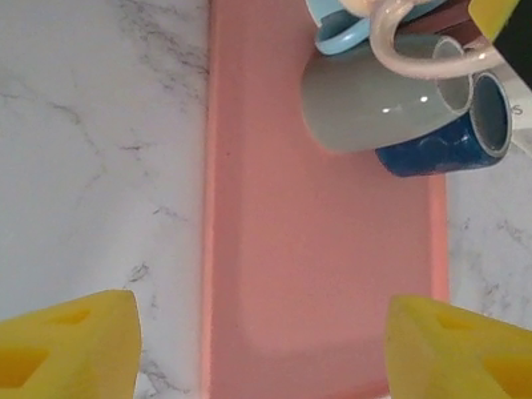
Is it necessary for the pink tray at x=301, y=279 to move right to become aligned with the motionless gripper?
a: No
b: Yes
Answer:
a: No
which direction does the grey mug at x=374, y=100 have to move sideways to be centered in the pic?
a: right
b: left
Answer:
b: left
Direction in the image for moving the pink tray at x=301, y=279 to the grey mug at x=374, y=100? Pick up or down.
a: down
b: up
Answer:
b: up
